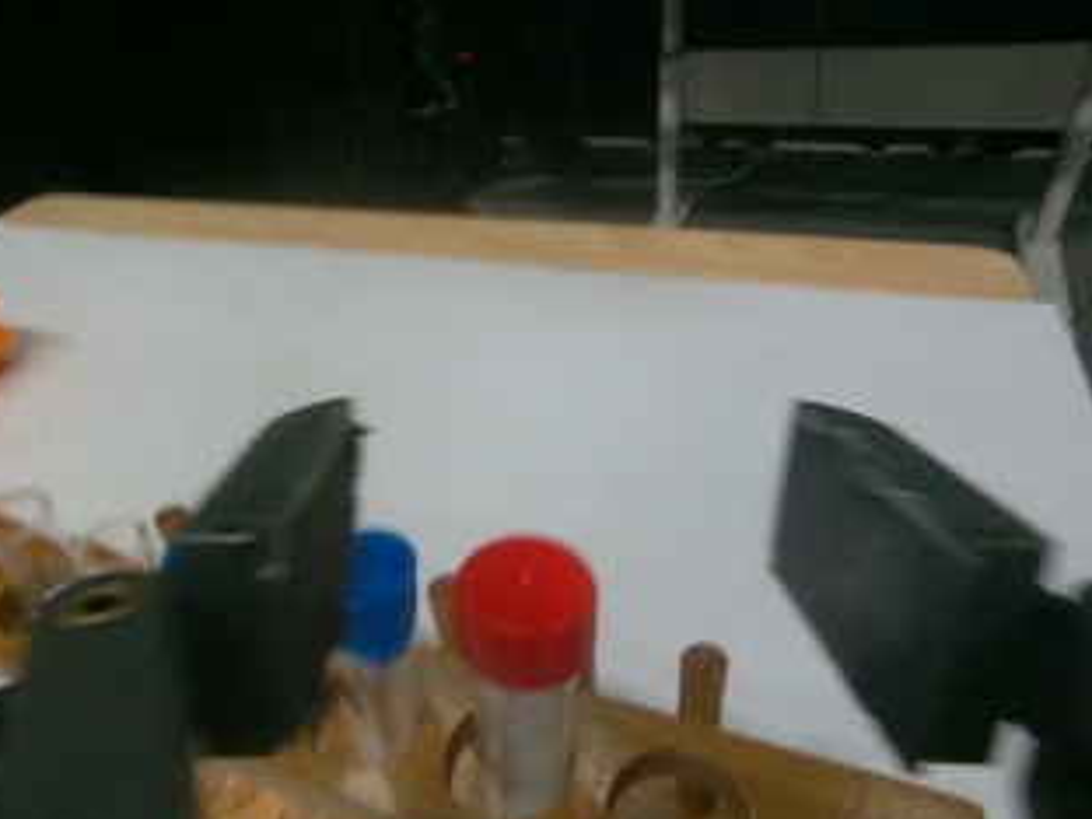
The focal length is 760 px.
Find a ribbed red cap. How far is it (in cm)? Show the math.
Location: (523, 586)
Edge pixels: (456, 612), (593, 612)
Span in the image = 593 − 456 = 137 px
Actual span ≈ 1.9 cm
Depth = focal length × actual span ÷ span in the image = 760 × 1.9 ÷ 137 = 10.5 cm
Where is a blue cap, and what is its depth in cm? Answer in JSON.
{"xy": [383, 572], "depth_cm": 11.2}
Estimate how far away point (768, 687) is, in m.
0.231
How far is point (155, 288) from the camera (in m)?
0.488
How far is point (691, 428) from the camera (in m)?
0.324
